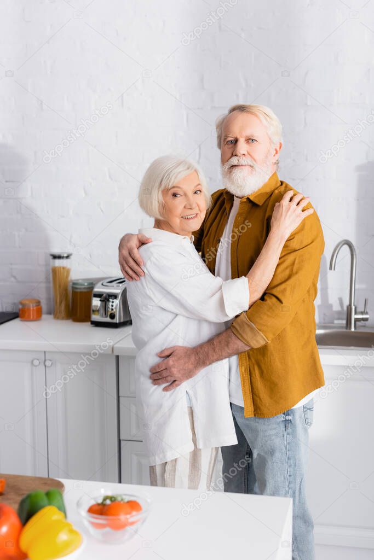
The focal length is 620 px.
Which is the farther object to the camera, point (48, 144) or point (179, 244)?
point (48, 144)

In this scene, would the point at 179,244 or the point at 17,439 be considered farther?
the point at 17,439

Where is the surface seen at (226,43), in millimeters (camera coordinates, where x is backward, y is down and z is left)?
(-2535, -963, -160)

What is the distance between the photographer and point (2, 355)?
2375 mm

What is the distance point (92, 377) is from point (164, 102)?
3.89 feet

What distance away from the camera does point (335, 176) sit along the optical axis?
2.53m

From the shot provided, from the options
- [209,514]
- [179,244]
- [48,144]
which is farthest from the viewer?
[48,144]

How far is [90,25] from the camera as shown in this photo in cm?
264

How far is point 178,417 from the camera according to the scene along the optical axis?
168 cm

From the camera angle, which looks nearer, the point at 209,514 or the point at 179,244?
the point at 209,514

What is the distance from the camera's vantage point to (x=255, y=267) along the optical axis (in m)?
1.65

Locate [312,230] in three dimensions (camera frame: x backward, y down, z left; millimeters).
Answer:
(-1718, -137, -346)

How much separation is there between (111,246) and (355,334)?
43.6 inches

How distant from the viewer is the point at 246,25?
8.23ft

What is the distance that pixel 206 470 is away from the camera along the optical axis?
1.72m

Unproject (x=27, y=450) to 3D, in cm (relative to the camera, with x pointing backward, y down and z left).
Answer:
(-240, 66, 62)

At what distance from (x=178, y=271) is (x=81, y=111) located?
1.34 m

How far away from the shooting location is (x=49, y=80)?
2709 millimetres

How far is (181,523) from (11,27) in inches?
92.6

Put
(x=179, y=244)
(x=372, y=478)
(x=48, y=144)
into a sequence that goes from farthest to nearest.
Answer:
(x=48, y=144) → (x=372, y=478) → (x=179, y=244)

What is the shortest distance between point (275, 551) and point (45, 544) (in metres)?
0.36

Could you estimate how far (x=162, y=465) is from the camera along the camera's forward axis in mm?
1712

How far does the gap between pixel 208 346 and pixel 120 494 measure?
68 cm
